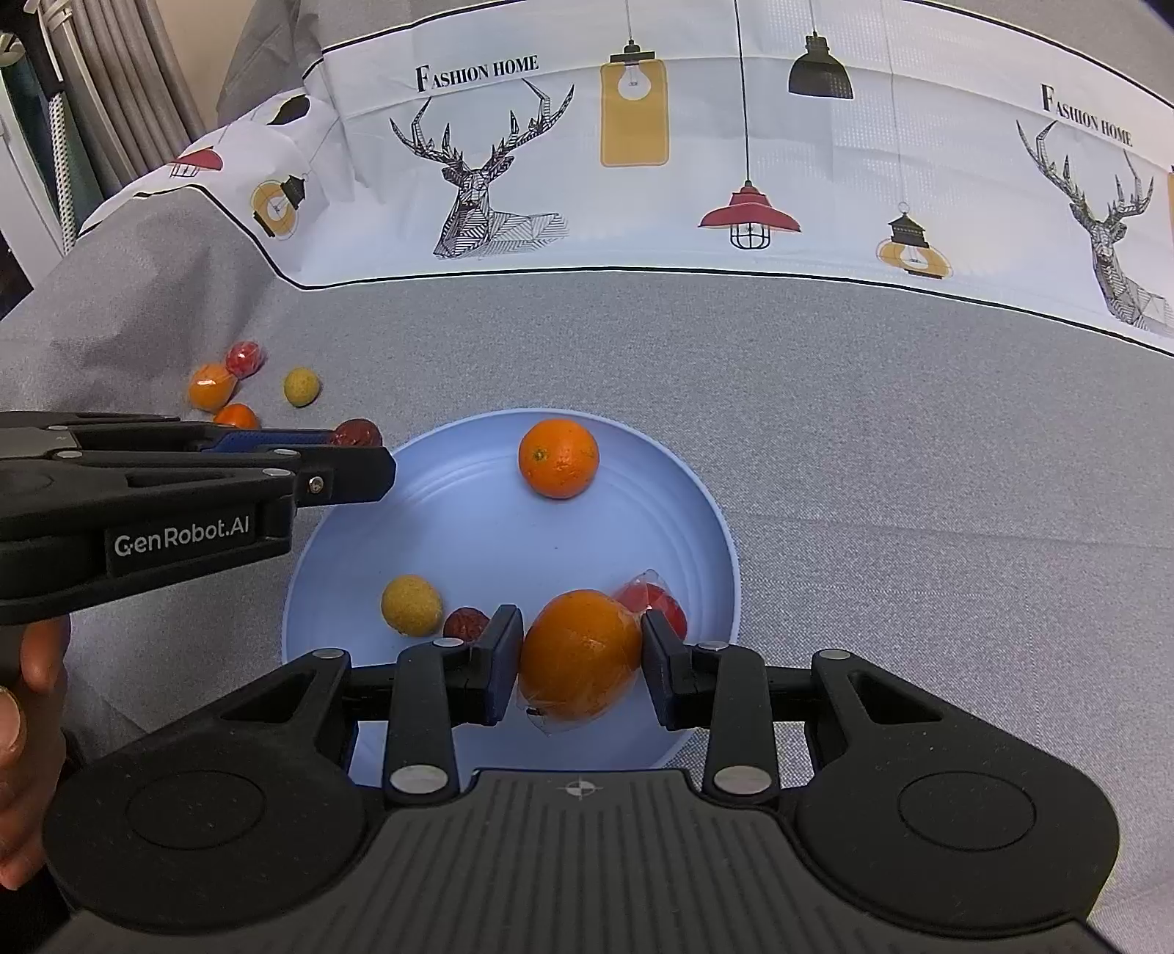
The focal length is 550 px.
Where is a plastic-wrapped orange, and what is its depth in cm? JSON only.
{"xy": [580, 655], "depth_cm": 12.9}
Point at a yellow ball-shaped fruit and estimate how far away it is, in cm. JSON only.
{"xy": [412, 604], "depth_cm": 22.4}
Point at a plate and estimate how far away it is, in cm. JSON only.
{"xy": [456, 514], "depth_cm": 27.2}
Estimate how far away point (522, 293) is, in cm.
39.2
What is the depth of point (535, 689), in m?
0.131
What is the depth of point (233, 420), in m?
0.324
